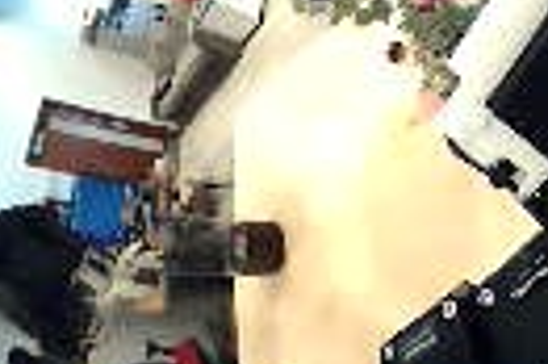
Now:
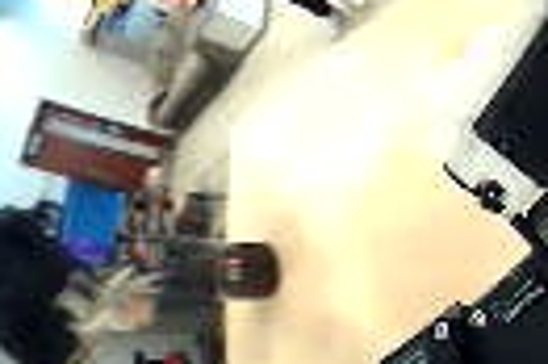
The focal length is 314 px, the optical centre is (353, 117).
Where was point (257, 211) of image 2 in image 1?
[262, 192]
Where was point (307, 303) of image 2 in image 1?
[313, 280]
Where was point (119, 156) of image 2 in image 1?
[124, 151]
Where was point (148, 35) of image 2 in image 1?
[147, 30]
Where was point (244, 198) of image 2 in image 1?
[249, 180]
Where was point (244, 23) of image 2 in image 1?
[242, 12]
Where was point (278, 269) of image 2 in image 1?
[284, 247]
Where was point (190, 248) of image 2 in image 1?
[198, 226]
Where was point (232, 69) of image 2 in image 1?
[232, 59]
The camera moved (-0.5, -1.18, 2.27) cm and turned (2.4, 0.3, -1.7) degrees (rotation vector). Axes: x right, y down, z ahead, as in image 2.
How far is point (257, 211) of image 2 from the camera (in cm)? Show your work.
Match in image 1: (262, 192)
Lens distortion: small
Without the rotation = (262, 192) rotated by (-2.4, -0.3, 1.7) degrees = (257, 203)
Disparity in y = 203 − 211 = -8 px, too small to triangulate
Estimated depth ≈ 72.5 cm
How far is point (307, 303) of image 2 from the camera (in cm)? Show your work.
Match in image 1: (313, 280)
Lens distortion: too large to triangulate
Estimated depth ≈ 52.0 cm
